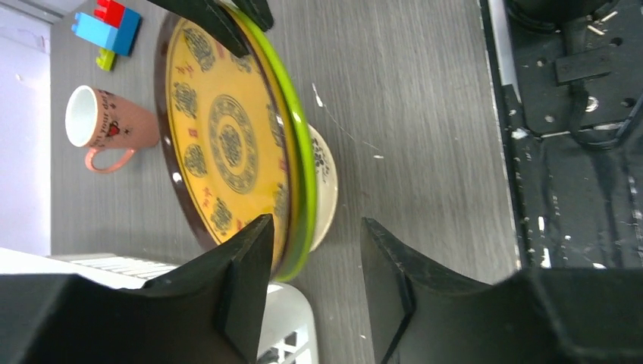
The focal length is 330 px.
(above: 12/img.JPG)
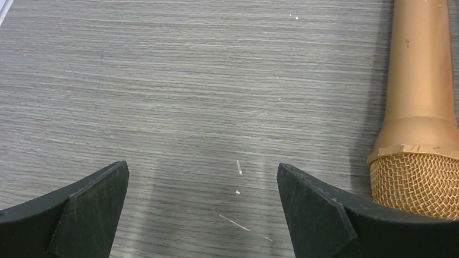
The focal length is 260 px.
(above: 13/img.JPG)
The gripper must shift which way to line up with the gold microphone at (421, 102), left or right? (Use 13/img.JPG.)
Right.

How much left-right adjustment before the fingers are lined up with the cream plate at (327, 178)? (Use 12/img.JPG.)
0.9 cm to the right.

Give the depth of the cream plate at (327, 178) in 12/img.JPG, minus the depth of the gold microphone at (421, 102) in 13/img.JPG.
14.7 cm.

